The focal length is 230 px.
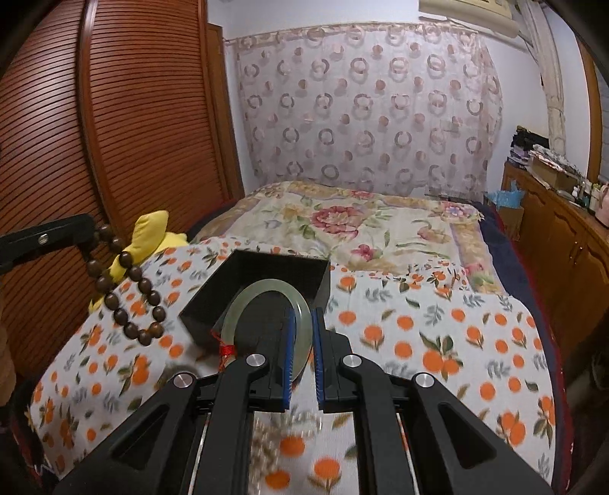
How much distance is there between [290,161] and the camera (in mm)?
2042

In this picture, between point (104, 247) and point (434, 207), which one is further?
point (434, 207)

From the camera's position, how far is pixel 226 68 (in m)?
1.561

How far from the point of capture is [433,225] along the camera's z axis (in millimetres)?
968

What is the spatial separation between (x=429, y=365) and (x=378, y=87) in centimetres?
195.5

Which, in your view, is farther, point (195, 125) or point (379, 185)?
point (379, 185)

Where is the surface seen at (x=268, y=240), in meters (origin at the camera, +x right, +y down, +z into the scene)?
(-0.143, -0.066, 0.951)

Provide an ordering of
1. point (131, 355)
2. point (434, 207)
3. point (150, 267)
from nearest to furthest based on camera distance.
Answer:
point (131, 355), point (150, 267), point (434, 207)

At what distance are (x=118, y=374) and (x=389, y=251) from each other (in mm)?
860

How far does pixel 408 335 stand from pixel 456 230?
92.1 centimetres

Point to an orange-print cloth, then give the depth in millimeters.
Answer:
(437, 342), 217 millimeters

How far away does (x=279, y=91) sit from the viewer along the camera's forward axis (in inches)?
65.70

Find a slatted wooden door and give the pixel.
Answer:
[114, 133]

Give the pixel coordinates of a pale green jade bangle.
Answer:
[262,297]

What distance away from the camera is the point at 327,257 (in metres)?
0.821

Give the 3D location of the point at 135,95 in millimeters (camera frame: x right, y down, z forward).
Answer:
(-659, -636, 571)

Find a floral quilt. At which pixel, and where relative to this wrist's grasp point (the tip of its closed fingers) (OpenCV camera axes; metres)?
[361,228], offset (0.254, -0.160, 0.865)

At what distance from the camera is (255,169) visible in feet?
7.228

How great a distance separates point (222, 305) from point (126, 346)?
160mm

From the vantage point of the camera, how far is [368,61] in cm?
131.4

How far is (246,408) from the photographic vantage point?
0.191ft

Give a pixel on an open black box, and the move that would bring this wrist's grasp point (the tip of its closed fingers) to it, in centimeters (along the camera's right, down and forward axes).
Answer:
[266, 266], offset (-4.7, -2.4, 16.6)
